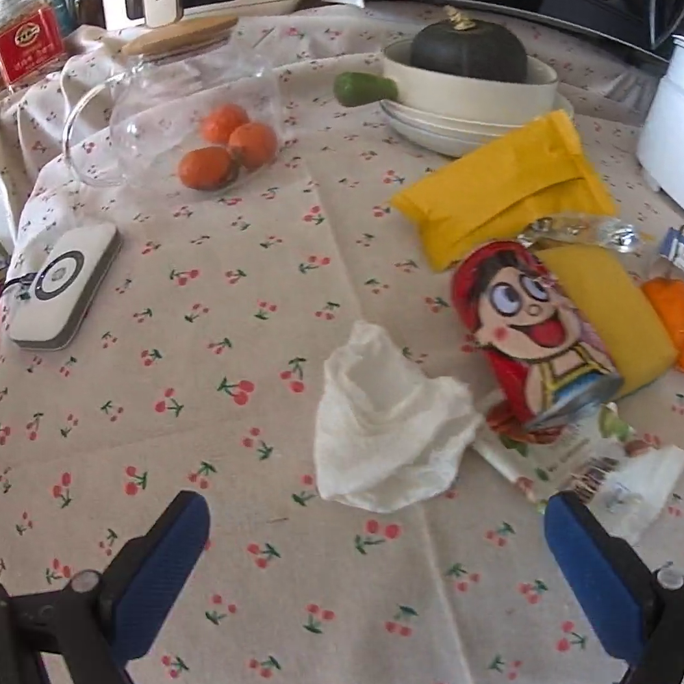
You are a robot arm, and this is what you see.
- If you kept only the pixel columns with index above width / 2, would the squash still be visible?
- Yes.
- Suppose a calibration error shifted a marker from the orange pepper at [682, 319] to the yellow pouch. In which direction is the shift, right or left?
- Left.
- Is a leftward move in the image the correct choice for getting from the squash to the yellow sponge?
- No.
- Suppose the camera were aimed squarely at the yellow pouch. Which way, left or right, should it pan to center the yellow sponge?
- Right.
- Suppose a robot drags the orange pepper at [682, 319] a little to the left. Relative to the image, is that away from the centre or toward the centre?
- Toward the centre.
